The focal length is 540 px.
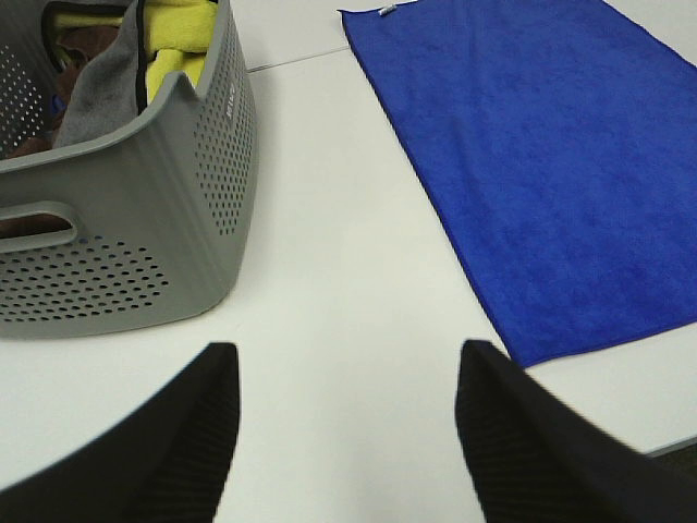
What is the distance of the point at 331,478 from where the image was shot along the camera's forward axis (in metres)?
0.36

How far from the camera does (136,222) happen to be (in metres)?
0.35

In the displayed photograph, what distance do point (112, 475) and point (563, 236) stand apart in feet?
1.46

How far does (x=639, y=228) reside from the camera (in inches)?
17.85

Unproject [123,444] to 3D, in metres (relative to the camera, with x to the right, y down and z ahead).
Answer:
(-0.032, 0.029, 0.077)

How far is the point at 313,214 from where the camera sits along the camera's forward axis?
0.52m

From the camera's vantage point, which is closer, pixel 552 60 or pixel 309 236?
pixel 309 236

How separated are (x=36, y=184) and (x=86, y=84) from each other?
19.9cm

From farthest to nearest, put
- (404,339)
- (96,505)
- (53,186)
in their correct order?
1. (404,339)
2. (53,186)
3. (96,505)

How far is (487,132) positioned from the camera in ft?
1.82

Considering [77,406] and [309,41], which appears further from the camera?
[309,41]

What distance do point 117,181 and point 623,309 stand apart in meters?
0.37

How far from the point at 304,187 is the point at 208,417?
0.46 m

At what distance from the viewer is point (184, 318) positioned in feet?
1.50

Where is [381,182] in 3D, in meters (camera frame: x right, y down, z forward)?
(0.035, -0.055, 0.534)

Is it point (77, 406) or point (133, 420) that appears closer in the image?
point (133, 420)

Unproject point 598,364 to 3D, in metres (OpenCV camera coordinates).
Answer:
(0.178, 0.090, 0.383)

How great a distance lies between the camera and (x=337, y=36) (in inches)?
28.65

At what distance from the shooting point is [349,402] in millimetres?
390

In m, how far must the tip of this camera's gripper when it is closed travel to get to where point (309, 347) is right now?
0.31

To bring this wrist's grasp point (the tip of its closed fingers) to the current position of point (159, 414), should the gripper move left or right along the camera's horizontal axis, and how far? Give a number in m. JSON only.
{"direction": "left", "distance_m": 0.029}

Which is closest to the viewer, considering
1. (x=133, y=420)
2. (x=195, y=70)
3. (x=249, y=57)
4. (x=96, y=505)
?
(x=96, y=505)

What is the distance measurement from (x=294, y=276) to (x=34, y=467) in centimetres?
23.7

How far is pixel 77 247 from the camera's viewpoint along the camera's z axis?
1.196 feet

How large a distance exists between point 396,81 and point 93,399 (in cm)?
45.9

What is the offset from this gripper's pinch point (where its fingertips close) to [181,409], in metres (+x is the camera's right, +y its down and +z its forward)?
(-0.026, -0.004, -0.034)

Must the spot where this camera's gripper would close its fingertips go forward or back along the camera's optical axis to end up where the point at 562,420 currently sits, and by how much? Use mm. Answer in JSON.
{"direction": "back", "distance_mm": 36}
